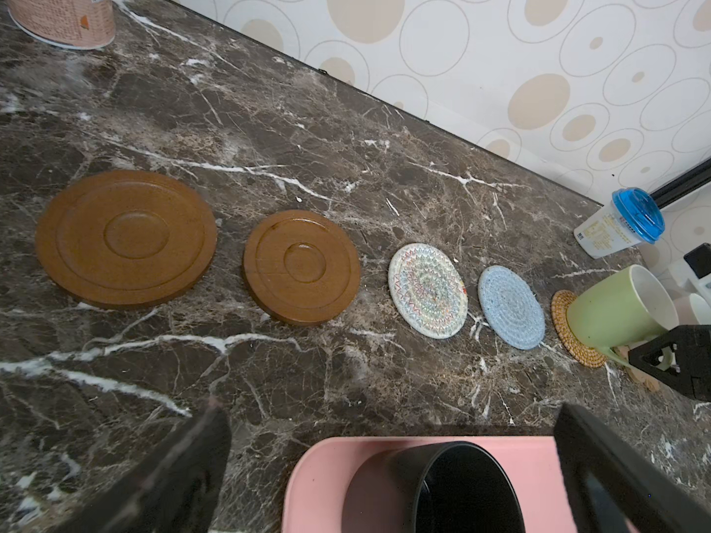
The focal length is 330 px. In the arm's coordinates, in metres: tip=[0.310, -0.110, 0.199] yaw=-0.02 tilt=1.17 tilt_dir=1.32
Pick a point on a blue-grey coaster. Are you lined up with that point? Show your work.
Blue-grey coaster: at (511, 307)
Spot straight below the gripper: (260, 469)
Error right in the picture: about 0.272 m
Error up in the picture: about 0.171 m
Picture right, in the arm's axes = (cos(yaw), sin(yaw)) = (cos(-0.02), sin(-0.02)) = (1.000, -0.020)
Picture up, in the arm's axes = (-sin(yaw), cos(yaw)) = (0.020, 1.000)
Move = error right * picture right + error up * picture up = 0.272 * (1.000, -0.020) + 0.171 * (0.020, 1.000) = (0.275, 0.166) m
Target = tip + move = (0.310, -0.110) + (0.275, 0.166) = (0.585, 0.056) m
Distance to move = sqrt(0.275^2 + 0.166^2) = 0.321 m
Lined up (within 0.02 m)? 0.321 >= 0.02, so no
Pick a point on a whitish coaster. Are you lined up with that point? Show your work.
Whitish coaster: at (427, 290)
Spot straight below the gripper: (260, 469)
Error right in the picture: about 0.142 m
Error up in the picture: about 0.161 m
Picture right, in the arm's axes = (cos(yaw), sin(yaw)) = (cos(-0.02), sin(-0.02)) = (1.000, -0.020)
Picture up, in the arm's axes = (-sin(yaw), cos(yaw)) = (0.020, 1.000)
Move = error right * picture right + error up * picture up = 0.142 * (1.000, -0.020) + 0.161 * (0.020, 1.000) = (0.145, 0.158) m
Target = tip + move = (0.310, -0.110) + (0.145, 0.158) = (0.455, 0.048) m
Distance to move = sqrt(0.145^2 + 0.158^2) = 0.214 m
Lined up (within 0.02 m)? 0.214 >= 0.02, so no
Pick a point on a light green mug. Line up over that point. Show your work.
Light green mug: at (615, 307)
Spot straight below the gripper: (260, 469)
Error right in the picture: about 0.369 m
Error up in the picture: about 0.162 m
Picture right, in the arm's axes = (cos(yaw), sin(yaw)) = (cos(-0.02), sin(-0.02)) = (1.000, -0.020)
Picture up, in the arm's axes = (-sin(yaw), cos(yaw)) = (0.020, 1.000)
Move = error right * picture right + error up * picture up = 0.369 * (1.000, -0.020) + 0.162 * (0.020, 1.000) = (0.372, 0.155) m
Target = tip + move = (0.310, -0.110) + (0.372, 0.155) = (0.682, 0.045) m
Distance to move = sqrt(0.372^2 + 0.155^2) = 0.403 m
Already lined up (within 0.02 m)? 0.403 >= 0.02, so no
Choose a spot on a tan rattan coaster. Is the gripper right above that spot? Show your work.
Tan rattan coaster: at (566, 336)
Spot straight below the gripper: (260, 469)
Error right in the picture: about 0.370 m
Error up in the picture: about 0.154 m
Picture right, in the arm's axes = (cos(yaw), sin(yaw)) = (cos(-0.02), sin(-0.02)) = (1.000, -0.020)
Picture up, in the arm's axes = (-sin(yaw), cos(yaw)) = (0.020, 1.000)
Move = error right * picture right + error up * picture up = 0.370 * (1.000, -0.020) + 0.154 * (0.020, 1.000) = (0.373, 0.147) m
Target = tip + move = (0.310, -0.110) + (0.373, 0.147) = (0.683, 0.037) m
Distance to move = sqrt(0.373^2 + 0.147^2) = 0.401 m
Lined up (within 0.02 m)? 0.401 >= 0.02, so no
